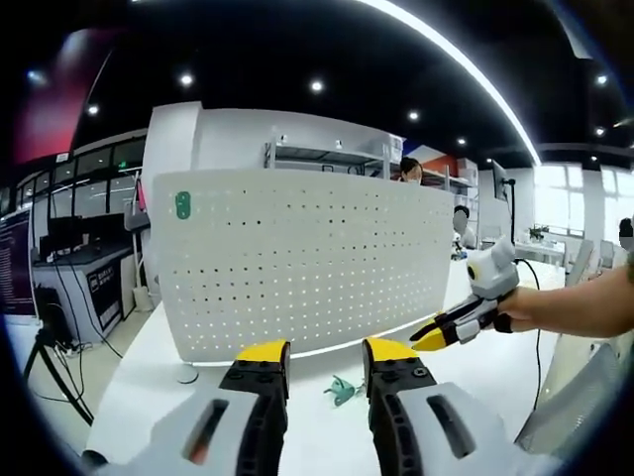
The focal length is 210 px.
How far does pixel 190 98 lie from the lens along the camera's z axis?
1.93 metres

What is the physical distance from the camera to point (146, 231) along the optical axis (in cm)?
179.7

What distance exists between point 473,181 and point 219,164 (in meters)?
4.99

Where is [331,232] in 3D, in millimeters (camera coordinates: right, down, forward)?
(16, -19, 385)

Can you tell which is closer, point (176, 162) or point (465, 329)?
point (465, 329)

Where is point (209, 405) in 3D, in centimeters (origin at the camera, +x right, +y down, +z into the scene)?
(-3.6, 5.2, 4.5)

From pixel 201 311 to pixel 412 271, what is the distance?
47.1cm

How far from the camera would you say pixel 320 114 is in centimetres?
279.6

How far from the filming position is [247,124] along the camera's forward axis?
241.5cm

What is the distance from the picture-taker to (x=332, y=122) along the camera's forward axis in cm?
289.0

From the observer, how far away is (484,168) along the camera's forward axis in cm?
426.4

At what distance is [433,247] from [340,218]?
290 mm

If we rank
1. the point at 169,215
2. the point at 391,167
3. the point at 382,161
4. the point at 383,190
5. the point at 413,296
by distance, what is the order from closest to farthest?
the point at 169,215, the point at 383,190, the point at 413,296, the point at 382,161, the point at 391,167

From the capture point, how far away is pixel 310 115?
2.75m

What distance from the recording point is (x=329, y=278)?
0.40 meters

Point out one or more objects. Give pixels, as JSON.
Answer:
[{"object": "dark ceiling", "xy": [297, 51]}]

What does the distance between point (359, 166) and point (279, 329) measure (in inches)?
120.86
